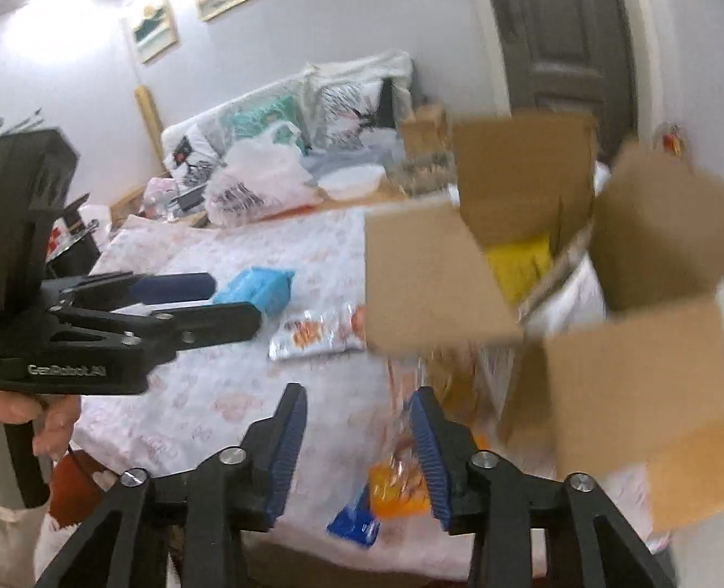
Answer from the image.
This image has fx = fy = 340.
Query: Quick one: depth of pixel 443,384?
[A] 9.4 inches
[B] 25.0 inches
[C] 15.3 inches
[D] 5.8 inches
Result: [A]
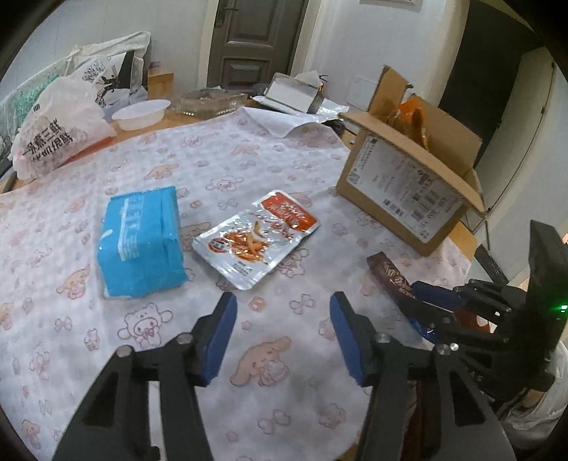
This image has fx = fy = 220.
Query: Quick one: depth of pixel 108,222?
[A] 5.4 inches
[B] 7.7 inches
Result: [A]
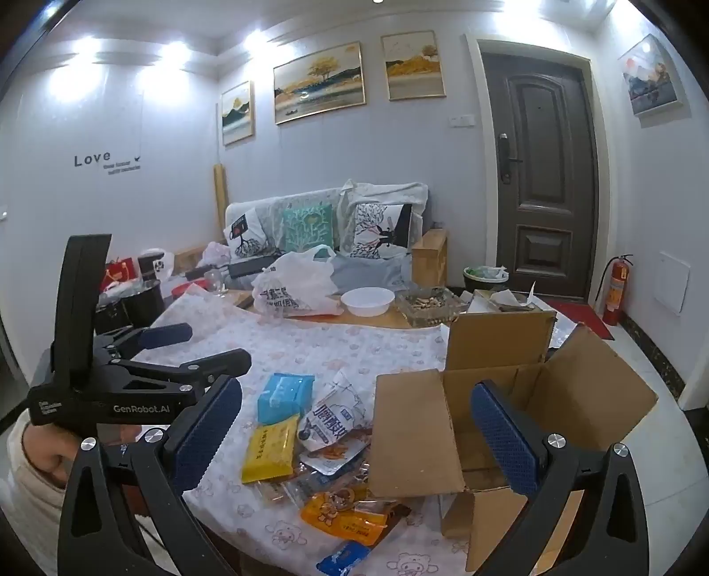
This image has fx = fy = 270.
Query: Quick one: depth of pixel 385,136?
[A] 273.2 inches
[B] 65.2 inches
[C] 169.5 inches
[D] 105.2 inches
Result: [B]
